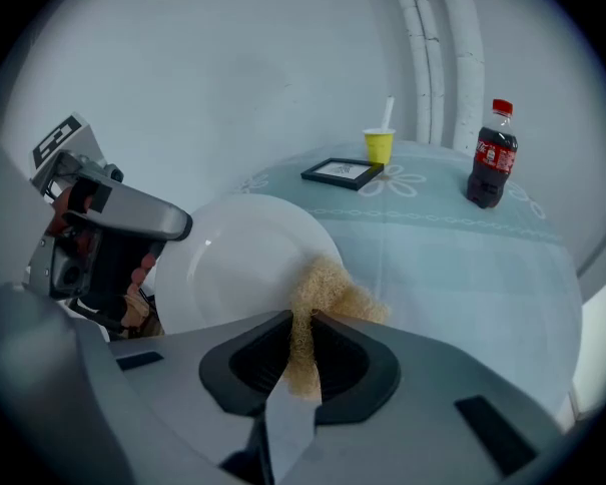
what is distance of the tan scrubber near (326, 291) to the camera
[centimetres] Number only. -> 11.5
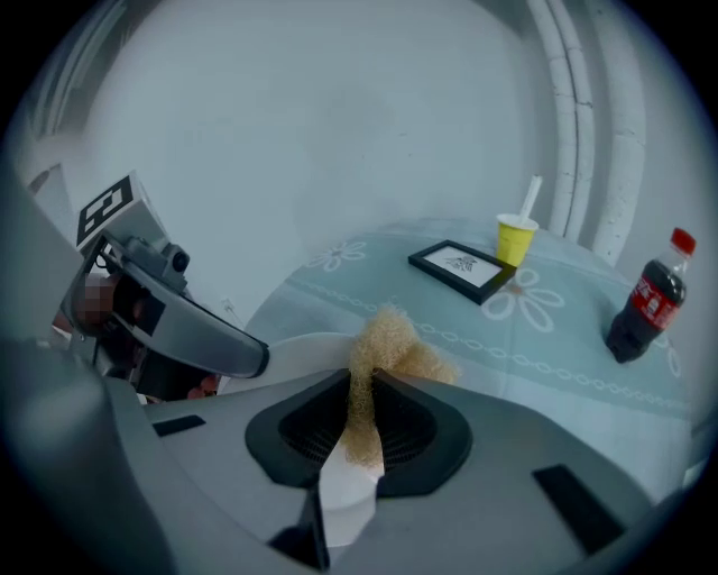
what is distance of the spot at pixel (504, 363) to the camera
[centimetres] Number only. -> 13.3
